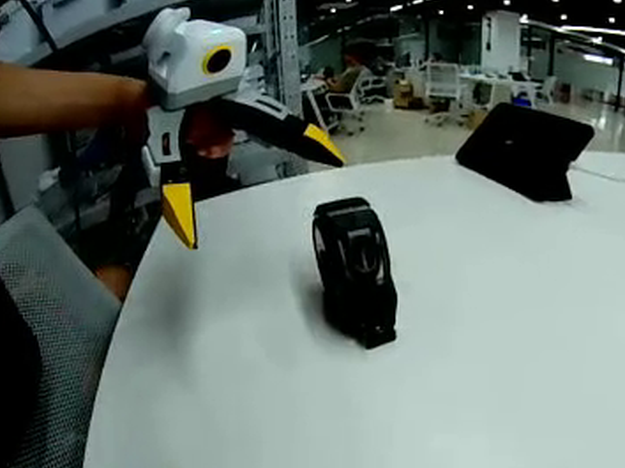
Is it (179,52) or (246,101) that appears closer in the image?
(179,52)

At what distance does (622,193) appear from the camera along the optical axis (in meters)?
0.465

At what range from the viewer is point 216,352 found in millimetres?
282

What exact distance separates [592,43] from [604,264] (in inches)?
248.40

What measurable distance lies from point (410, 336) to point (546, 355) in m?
0.102

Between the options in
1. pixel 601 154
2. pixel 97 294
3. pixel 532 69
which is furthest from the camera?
pixel 532 69

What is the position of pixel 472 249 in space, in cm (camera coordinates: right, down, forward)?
(16.1, 1.4, 35.6)

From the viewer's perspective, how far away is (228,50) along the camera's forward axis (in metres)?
0.274

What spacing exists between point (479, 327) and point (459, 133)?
387.7cm

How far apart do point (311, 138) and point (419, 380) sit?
0.666 feet

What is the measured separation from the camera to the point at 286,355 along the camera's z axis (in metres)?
0.264

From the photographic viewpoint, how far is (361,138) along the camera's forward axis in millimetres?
3769

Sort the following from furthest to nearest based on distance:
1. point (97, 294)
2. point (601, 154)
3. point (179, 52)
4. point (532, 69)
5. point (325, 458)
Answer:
point (532, 69) > point (601, 154) > point (97, 294) > point (179, 52) > point (325, 458)

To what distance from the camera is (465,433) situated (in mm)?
177

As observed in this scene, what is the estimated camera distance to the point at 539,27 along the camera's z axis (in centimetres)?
447.5

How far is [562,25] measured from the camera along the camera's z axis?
169.91 inches

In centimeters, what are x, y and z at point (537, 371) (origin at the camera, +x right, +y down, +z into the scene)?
(14.8, 9.0, 20.4)

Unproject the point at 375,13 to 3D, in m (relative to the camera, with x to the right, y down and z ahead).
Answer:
(0.775, -3.716, 5.417)

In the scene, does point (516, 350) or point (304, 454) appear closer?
point (304, 454)

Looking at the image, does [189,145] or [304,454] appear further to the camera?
[189,145]

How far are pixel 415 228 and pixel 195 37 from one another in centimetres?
30.4

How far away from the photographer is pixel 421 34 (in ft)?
17.577

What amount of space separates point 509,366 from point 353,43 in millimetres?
6192
